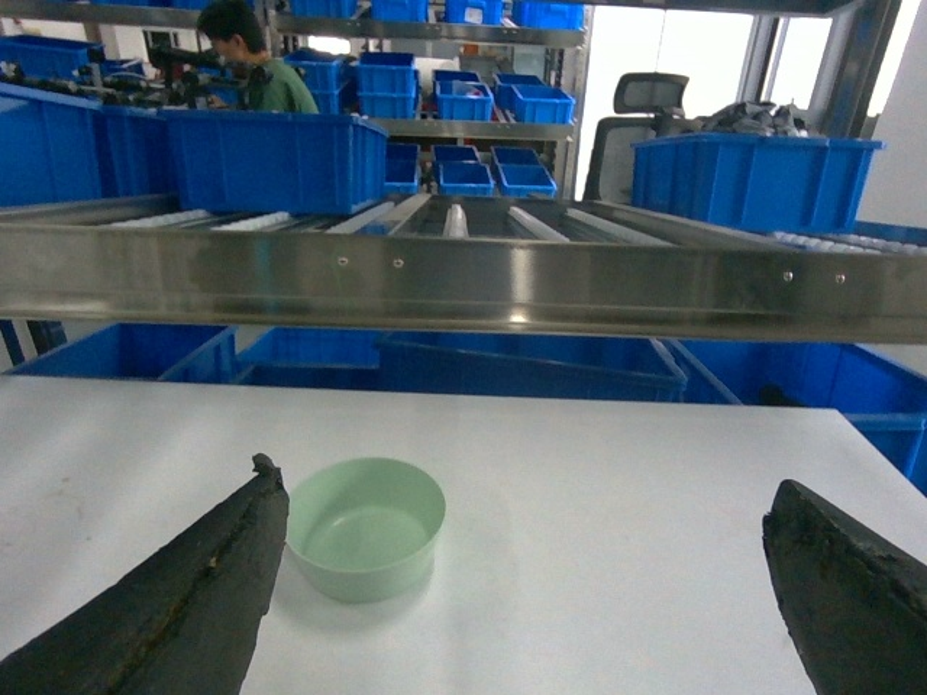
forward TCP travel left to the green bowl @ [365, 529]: 0.25 m
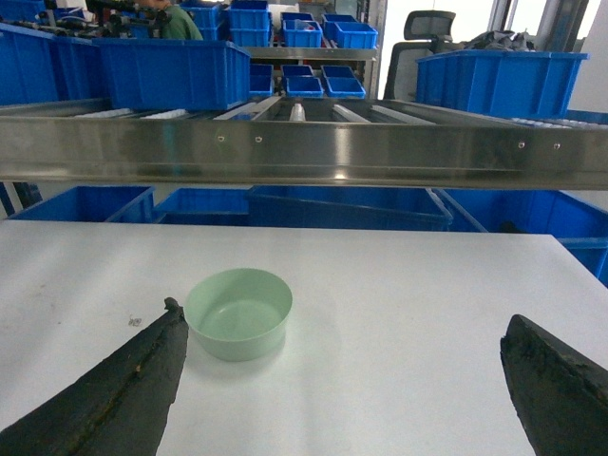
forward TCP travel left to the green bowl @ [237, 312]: 0.28 m
